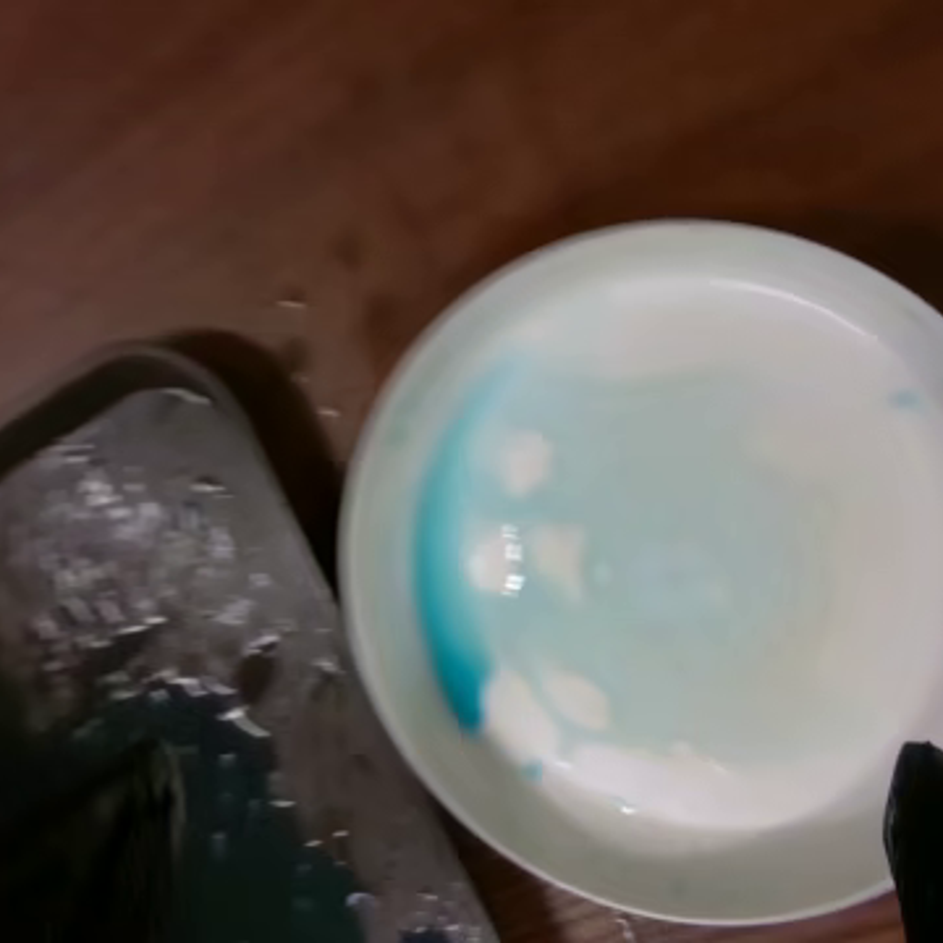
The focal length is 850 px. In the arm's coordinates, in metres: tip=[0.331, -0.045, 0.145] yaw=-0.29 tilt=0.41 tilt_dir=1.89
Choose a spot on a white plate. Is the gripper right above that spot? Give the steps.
White plate: at (713, 567)
Where the gripper would land: (667, 540)
Gap right in the image ≈ 0.012 m
Gap up in the image ≈ -0.007 m
Image right, in the arm's axes = (cos(yaw), sin(yaw)) = (cos(-0.29), sin(-0.29)) = (0.958, -0.286)
Image up, in the arm's axes = (-sin(yaw), cos(yaw)) = (0.286, 0.958)
Move = gap right × image right + gap up × image up = 0.012 × (0.958, -0.286) + (-0.007) × (0.286, 0.958) = (0.009, -0.010) m
Target = tip + move = (0.331, -0.045) + (0.009, -0.010) = (0.340, -0.055) m
Length of the move = √(0.009² + (-0.010)²) = 0.013 m
Lined up (within 0.02 m)? 0.013 < 0.02, so yes
